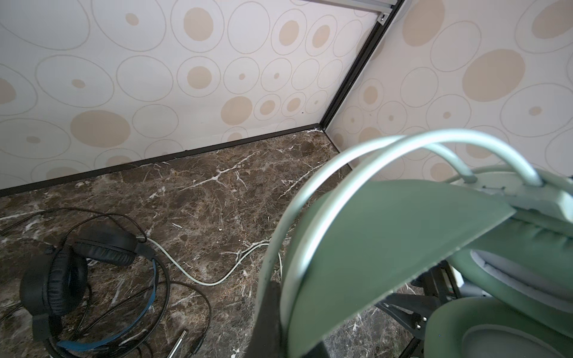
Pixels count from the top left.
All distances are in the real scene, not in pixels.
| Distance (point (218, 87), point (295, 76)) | 25 cm. |
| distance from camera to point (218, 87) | 53 cm. |
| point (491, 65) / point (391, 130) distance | 27 cm. |
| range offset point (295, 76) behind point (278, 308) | 57 cm. |
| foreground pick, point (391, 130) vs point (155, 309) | Point (155, 309). |
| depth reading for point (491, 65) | 47 cm. |
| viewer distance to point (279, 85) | 63 cm. |
